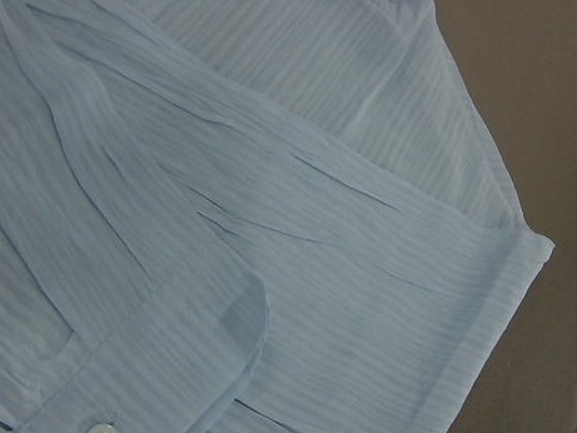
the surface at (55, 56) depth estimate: 24 centimeters
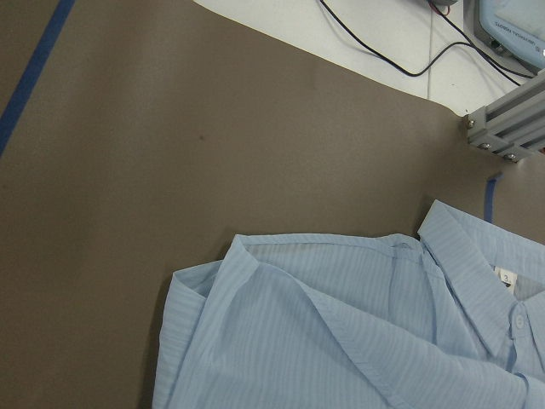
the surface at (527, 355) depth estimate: 35 centimeters
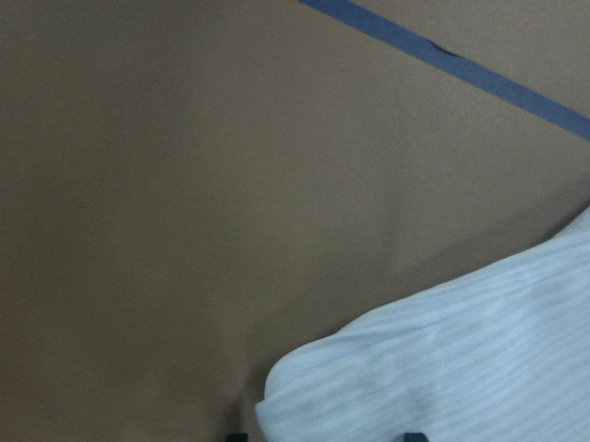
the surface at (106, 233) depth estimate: 15 centimeters
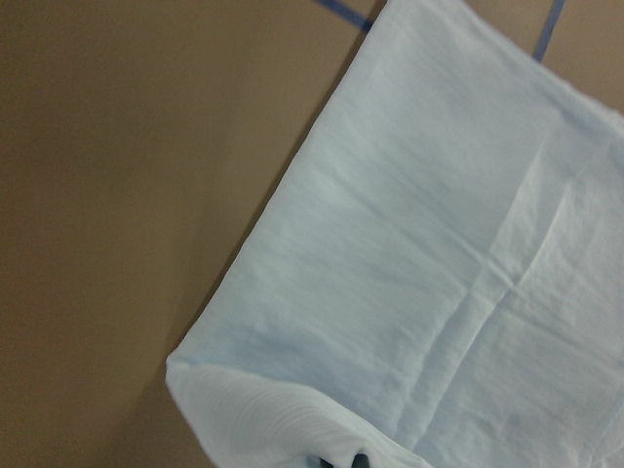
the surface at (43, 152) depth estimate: 30 centimeters
